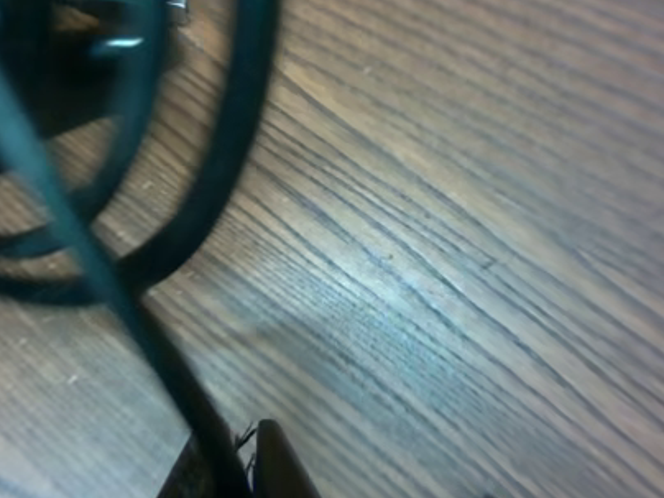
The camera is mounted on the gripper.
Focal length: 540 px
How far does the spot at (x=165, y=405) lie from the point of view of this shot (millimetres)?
The spot at (x=165, y=405) sits about 165 mm away.

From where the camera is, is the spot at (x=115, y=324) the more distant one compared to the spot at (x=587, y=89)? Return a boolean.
false

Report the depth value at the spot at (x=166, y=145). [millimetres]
Depth: 183 mm.

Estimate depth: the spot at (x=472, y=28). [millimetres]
It's about 200 mm away.

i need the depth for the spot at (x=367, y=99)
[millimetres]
Depth: 192 mm.

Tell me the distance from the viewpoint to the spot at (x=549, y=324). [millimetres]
I'd estimate 179 mm.

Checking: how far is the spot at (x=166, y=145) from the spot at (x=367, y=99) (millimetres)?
It comes to 73 mm.

